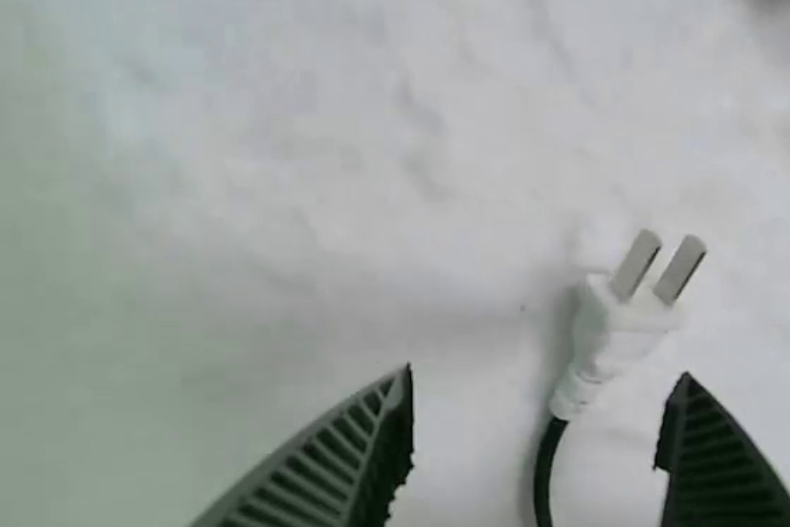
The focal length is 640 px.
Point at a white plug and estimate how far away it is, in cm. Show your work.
Pixel: (626, 315)
Edge pixels: (585, 278), (648, 352)
Span in pixels = √((648 − 585)² + (352 − 278)²) = 97 px
Actual span ≈ 2.2 cm
Depth = focal length × actual span ÷ span in pixels = 640 × 2.2 ÷ 97 = 14.5 cm
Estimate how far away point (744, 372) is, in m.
0.16
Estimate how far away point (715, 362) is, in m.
0.16
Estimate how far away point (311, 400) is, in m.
0.16
